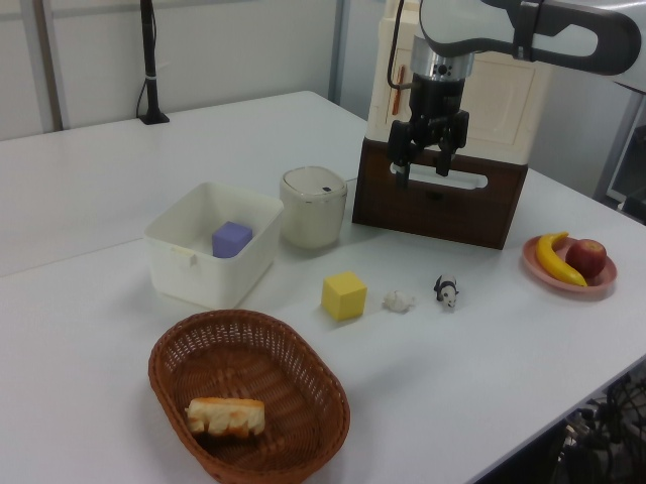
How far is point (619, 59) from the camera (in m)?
0.60
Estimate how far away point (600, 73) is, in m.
0.62
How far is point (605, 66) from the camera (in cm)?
61.0
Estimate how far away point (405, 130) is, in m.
0.87
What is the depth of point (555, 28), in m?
0.62
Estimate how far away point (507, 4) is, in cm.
65.1
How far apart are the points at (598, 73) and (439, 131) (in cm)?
31.7
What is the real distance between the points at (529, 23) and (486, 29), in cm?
4.9
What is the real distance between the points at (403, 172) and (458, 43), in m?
0.25
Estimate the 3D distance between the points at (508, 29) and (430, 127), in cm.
25.6
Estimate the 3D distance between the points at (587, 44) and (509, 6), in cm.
9.4
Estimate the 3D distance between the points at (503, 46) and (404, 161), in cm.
26.8
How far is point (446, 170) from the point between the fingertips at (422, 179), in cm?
4.5
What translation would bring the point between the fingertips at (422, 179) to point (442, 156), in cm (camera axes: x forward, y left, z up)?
1.1, -3.4, 3.8
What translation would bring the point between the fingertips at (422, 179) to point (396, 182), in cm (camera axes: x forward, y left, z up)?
-3.1, 4.5, -0.6
